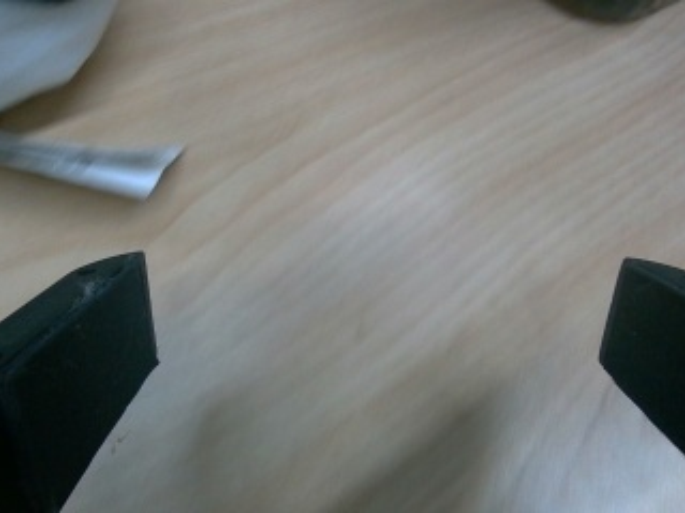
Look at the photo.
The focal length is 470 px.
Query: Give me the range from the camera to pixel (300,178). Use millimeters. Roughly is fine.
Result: 149 mm
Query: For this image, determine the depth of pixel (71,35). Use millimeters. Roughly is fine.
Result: 142 mm
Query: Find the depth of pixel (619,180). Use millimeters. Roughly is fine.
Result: 157 mm
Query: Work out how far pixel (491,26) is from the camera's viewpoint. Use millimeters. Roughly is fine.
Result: 195 mm
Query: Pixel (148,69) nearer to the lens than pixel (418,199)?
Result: no
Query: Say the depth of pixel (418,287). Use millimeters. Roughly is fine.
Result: 133 mm
